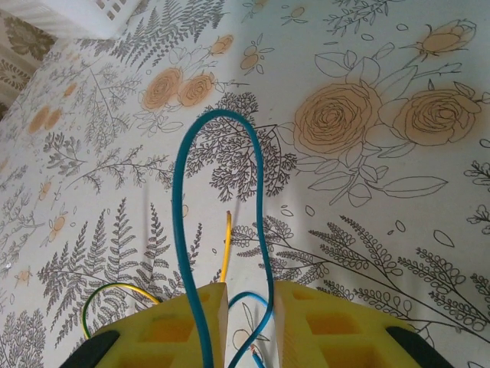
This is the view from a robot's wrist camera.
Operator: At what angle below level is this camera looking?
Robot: 49°.
